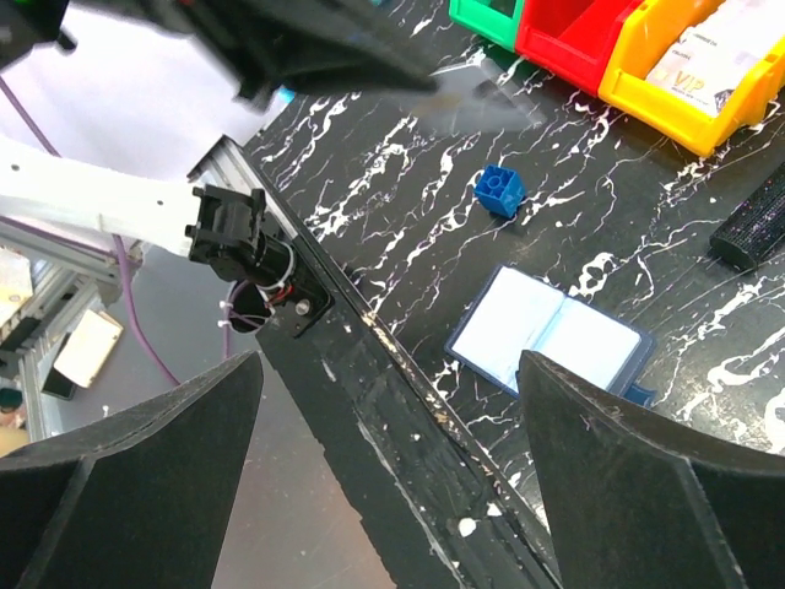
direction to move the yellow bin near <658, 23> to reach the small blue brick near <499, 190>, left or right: left
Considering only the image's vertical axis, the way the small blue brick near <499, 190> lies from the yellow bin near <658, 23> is down.
